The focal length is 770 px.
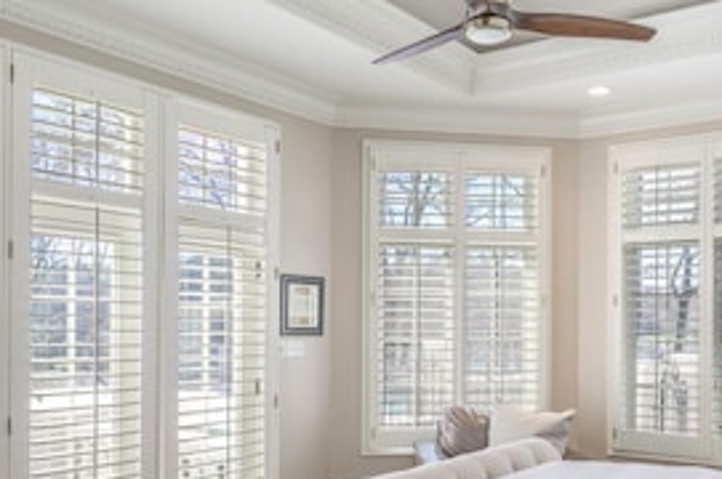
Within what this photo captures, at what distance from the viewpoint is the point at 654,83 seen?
14.9 ft

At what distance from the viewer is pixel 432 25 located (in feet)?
15.2

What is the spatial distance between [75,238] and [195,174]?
2.68 feet

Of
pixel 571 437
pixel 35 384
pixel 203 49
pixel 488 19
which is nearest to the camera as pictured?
pixel 488 19

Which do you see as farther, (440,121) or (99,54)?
(440,121)

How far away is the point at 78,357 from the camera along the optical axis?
3.63 meters

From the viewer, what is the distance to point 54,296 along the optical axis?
3579 mm

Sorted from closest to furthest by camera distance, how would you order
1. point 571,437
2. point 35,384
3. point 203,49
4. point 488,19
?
point 488,19, point 35,384, point 203,49, point 571,437

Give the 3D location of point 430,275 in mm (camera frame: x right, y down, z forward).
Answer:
(474, 258, 5105)

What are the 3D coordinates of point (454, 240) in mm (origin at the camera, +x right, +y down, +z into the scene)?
(635, 29, 5127)

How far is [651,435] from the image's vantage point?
4756 millimetres

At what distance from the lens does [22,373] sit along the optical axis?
11.2ft

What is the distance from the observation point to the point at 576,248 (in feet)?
17.1

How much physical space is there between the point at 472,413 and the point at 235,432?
142 centimetres

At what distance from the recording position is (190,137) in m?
4.29

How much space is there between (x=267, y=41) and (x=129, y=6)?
70cm

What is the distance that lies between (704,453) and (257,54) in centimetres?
354

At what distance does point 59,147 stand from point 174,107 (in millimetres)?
694

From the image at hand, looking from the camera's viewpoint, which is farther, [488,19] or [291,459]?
[291,459]

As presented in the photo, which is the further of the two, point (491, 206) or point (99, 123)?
point (491, 206)

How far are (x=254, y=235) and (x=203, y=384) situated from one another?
92 centimetres

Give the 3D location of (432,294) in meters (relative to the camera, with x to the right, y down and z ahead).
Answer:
(0.49, 0.38, 5.08)

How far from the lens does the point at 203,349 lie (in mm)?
4216
